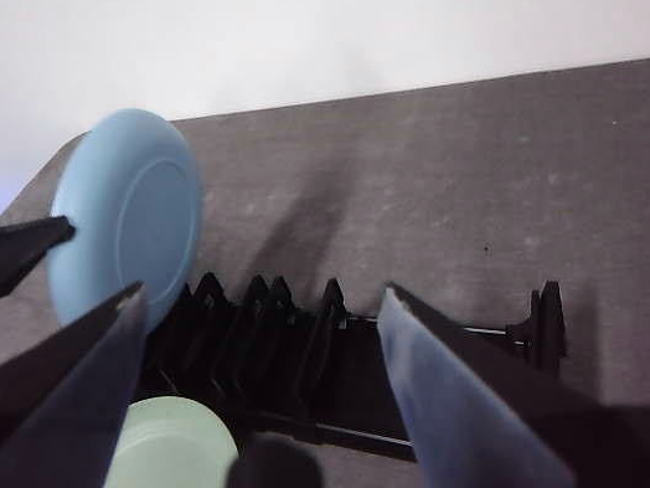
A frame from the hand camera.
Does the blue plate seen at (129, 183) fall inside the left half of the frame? yes
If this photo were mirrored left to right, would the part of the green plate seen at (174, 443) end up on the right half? yes
